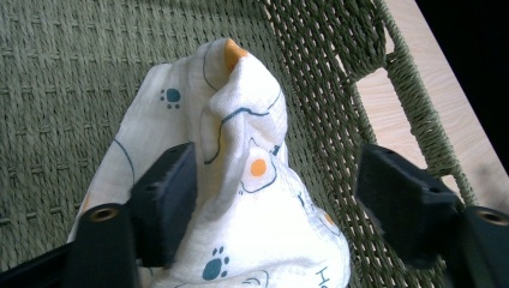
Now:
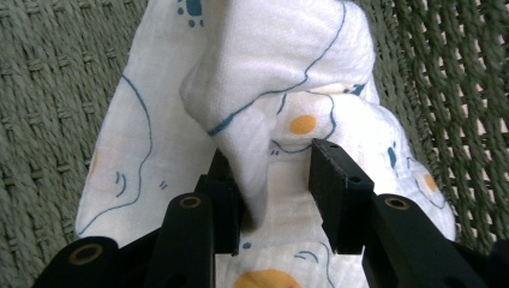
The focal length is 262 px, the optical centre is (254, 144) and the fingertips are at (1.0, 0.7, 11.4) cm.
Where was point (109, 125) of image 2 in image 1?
[101, 175]
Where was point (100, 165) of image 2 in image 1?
[90, 205]
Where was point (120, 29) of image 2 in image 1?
[114, 107]
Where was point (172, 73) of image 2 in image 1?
[152, 139]
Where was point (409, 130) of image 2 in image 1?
[318, 187]
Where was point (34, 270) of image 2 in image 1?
out of view
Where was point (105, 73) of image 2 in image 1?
[99, 137]
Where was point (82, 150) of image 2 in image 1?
[73, 195]
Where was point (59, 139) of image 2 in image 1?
[54, 186]
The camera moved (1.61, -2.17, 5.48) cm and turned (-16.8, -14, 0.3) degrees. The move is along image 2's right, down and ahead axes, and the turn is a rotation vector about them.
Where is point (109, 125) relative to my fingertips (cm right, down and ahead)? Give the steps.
In image 1: (101, 175)
Lens distortion: small
Without the rotation = (101, 175) rotated by (16.8, 14, -0.3) degrees = (177, 99)
Disparity in x = 177 - 109 = 68 px
Pixels from centre = 177 - 254 = -77 px
Depth = (focal length × move right - pixels from centre × move ahead) / disparity = (262 × 1.61 - (-77) × 5.48) / 68 = (421.82 - (-421.96)) / 68 = 843.78 / 68 = 12.4 cm
Right of the camera = (x - centre x) × depth / focal length = (109 - 254) × 12.4 / 262 = -6.9 cm
Down from the camera = (y - centre y) × depth / focal length = (125 - 144) × 12.4 / 262 = -0.9 cm
Offset = (right, down, depth) - fingertips = (-6.9, -0.9, 12.4) - (1.0, 0.7, 11.4) = (-7.9, -1.6, 1.0) cm
Between the fingers? no
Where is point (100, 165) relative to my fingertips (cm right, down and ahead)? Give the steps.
In image 1: (90, 205)
Lens distortion: small
Without the rotation = (90, 205) rotated by (16.8, 14, -0.3) degrees = (171, 125)
Disparity in x = 171 - 100 = 71 px
Pixels from centre = 171 - 254 = -83 px
Depth = (focal length × move right - pixels from centre × move ahead) / disparity = (262 × 1.61 - (-83) × 5.48) / 71 = (421.82 - (-454.84)) / 71 = 876.66 / 71 = 12.3 cm
Right of the camera = (x - centre x) × depth / focal length = (100 - 254) × 12.3 / 262 = -7.2 cm
Down from the camera = (y - centre y) × depth / focal length = (165 - 144) × 12.3 / 262 = 1.0 cm
Offset = (right, down, depth) - fingertips = (-7.2, 1.0, 12.3) - (1.0, 0.7, 11.4) = (-8.2, 0.3, 0.9) cm
Between the fingers? no
